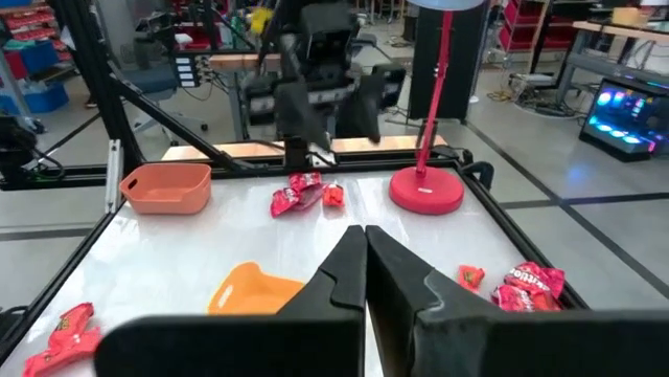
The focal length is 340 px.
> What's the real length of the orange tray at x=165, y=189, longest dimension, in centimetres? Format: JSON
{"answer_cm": 16.6}
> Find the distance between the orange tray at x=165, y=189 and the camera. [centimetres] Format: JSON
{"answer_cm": 70.0}
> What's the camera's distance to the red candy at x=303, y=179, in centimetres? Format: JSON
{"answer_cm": 73.2}
